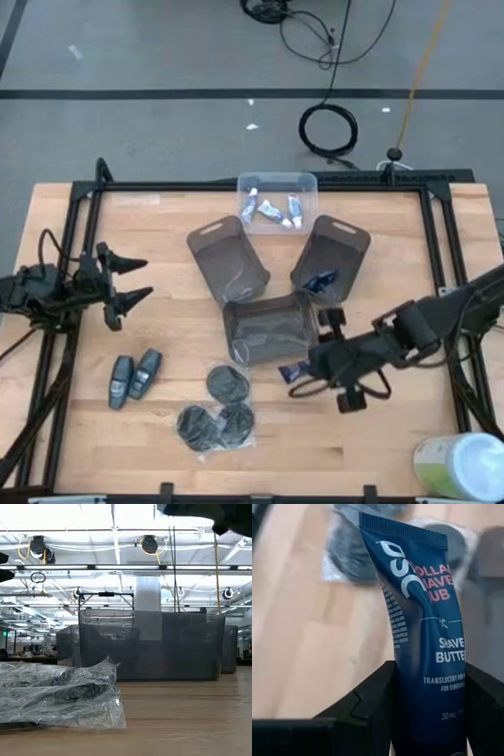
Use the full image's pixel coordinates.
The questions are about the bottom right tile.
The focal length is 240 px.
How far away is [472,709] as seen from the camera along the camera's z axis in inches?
3.13

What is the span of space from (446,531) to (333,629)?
0.593 feet

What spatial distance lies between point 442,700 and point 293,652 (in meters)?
0.220

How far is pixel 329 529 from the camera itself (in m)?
0.308

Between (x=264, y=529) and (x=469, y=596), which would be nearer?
(x=469, y=596)

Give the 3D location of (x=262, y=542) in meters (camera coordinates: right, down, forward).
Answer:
(-0.138, -0.106, 0.306)

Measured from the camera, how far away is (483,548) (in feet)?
0.790

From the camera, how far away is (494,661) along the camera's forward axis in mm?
260

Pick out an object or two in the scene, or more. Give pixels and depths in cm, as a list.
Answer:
- dark-blue tube (424, 635): 8.1 cm

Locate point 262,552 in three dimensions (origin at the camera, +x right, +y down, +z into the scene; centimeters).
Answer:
(-13.6, -9.2, 30.3)

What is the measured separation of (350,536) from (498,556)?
0.555ft

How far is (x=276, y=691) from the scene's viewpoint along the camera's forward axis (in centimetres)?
25.9

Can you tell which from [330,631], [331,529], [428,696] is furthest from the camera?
[331,529]

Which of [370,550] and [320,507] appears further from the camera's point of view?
[320,507]

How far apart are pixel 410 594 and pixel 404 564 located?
0.011 meters

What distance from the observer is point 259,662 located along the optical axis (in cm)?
26.7

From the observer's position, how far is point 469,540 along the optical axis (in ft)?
0.959

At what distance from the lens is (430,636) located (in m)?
0.080
